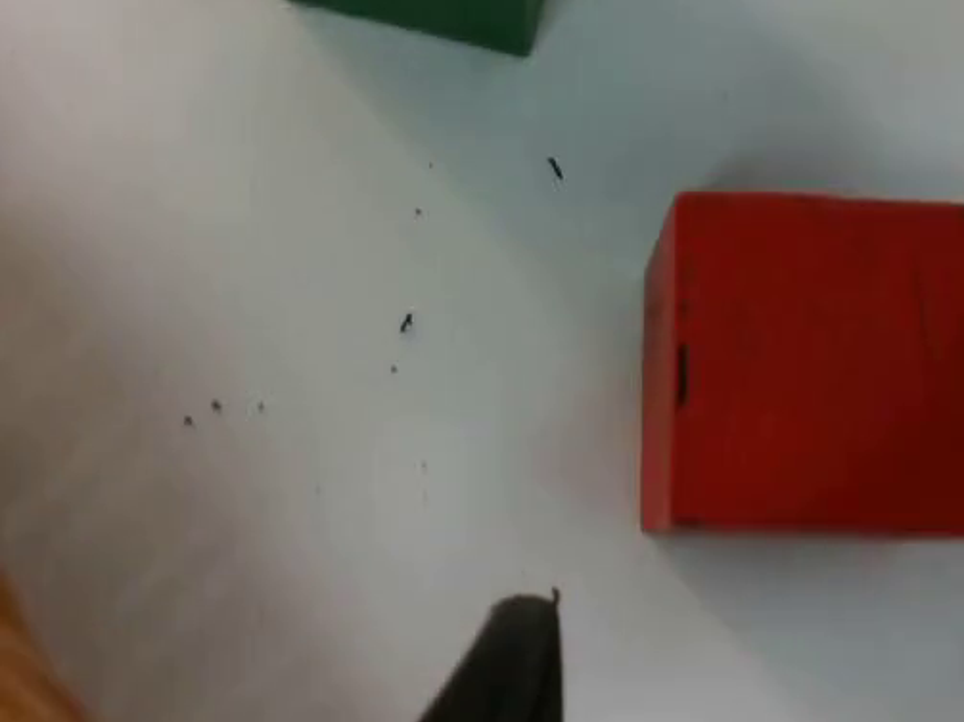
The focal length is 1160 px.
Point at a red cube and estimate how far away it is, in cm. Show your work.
Location: (828, 334)
Endpoints: (828, 531), (835, 197)
Apparent size = √((835 - 828)² + (531 - 197)²) = 334 px
True size ≈ 5.0 cm
Distance from the camera = focal length · true size / apparent size = 1160 · 5.0 / 334 = 17.4 cm
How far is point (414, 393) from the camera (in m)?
0.211
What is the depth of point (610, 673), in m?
0.204
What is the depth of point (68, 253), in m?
0.212
